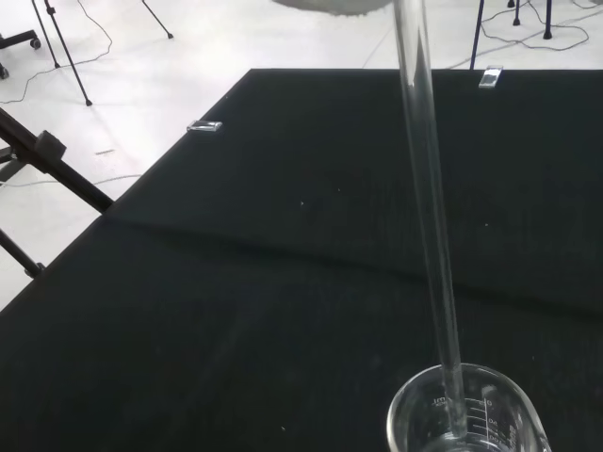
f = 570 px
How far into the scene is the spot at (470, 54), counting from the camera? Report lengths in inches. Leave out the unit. 90.6
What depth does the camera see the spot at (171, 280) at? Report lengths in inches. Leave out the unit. 20.9
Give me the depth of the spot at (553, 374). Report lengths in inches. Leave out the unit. 14.9
